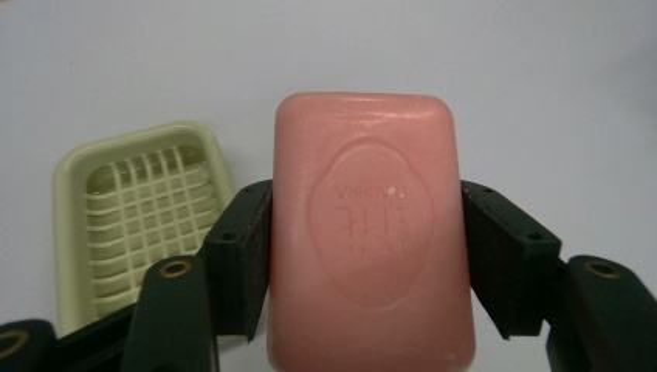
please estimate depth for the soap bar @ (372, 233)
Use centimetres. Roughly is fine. 8 centimetres
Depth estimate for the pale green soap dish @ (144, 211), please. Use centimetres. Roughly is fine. 19 centimetres
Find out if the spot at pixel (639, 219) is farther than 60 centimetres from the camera no
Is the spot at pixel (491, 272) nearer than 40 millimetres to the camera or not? no
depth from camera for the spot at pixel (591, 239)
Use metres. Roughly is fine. 0.22 metres
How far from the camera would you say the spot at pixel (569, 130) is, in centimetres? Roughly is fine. 26 centimetres
